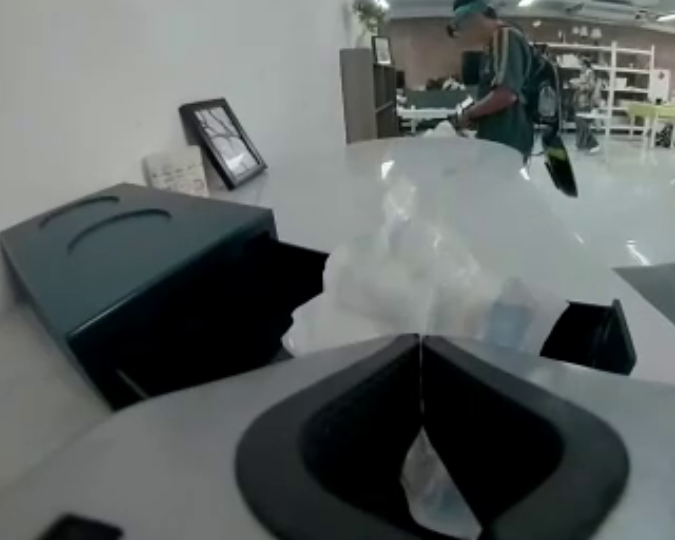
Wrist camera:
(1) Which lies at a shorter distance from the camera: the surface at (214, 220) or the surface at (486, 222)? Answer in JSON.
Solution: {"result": "surface at (214, 220)"}
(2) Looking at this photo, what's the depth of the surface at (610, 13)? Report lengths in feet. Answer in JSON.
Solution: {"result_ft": 7.5}
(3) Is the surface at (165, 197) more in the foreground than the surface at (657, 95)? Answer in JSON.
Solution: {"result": true}
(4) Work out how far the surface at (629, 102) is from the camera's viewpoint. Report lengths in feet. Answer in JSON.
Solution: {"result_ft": 8.7}
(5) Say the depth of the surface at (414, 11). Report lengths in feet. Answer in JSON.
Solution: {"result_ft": 10.7}
